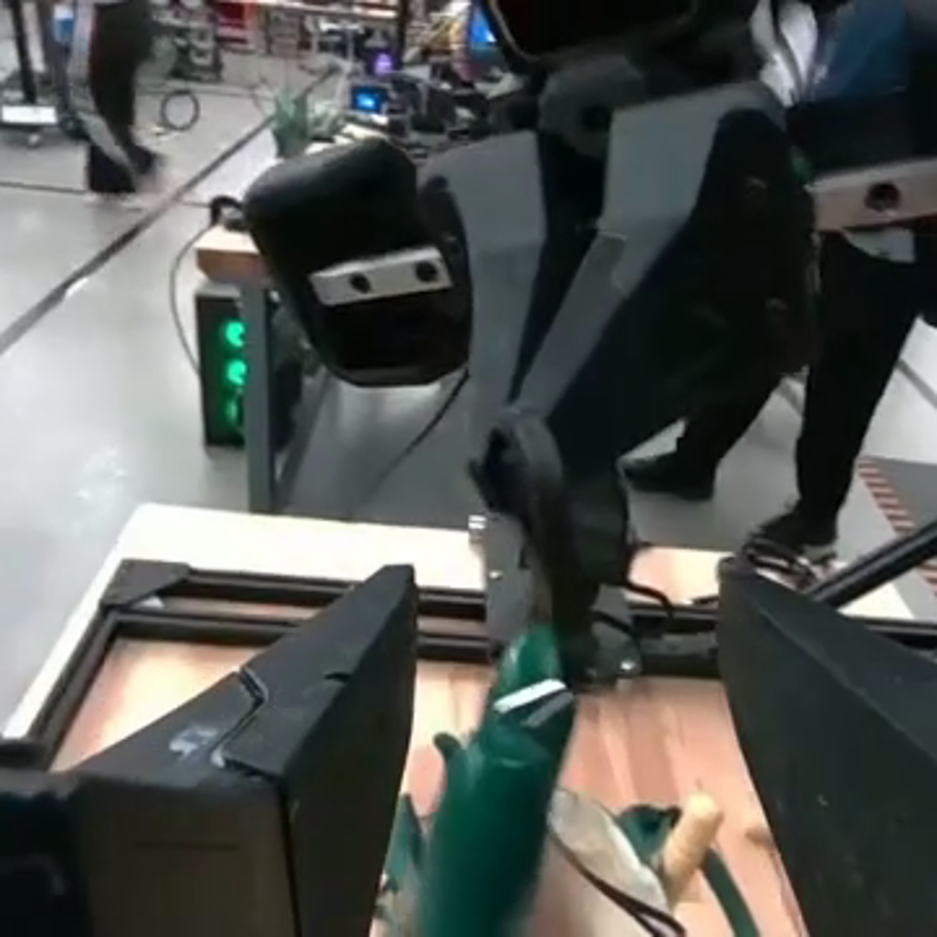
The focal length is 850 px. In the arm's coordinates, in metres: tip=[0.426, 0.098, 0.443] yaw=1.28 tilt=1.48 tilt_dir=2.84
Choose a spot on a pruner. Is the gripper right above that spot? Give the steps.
Pruner: pixel (514, 743)
Going straight down, the gripper lands at: (557, 730)
Gap right in the picture ≈ -0.006 m
Gap up in the picture ≈ -0.001 m
Picture right, in the arm's axes = (cos(yaw), sin(yaw)) = (cos(1.28), sin(1.28)) = (0.287, 0.958)
Picture up, in the arm's axes = (-sin(yaw), cos(yaw)) = (-0.958, 0.287)
Move = gap right × picture right + gap up × picture up = -0.006 × (0.287, 0.958) + (-0.001) × (-0.958, 0.287) = (-0.001, -0.006) m
Target = tip + move = (0.426, 0.098) + (-0.001, -0.006) = (0.425, 0.092) m
Length of the move = √((-0.001)² + (-0.006)²) = 0.006 m
Lined up (within 0.02 m)? 0.006 < 0.02, so yes
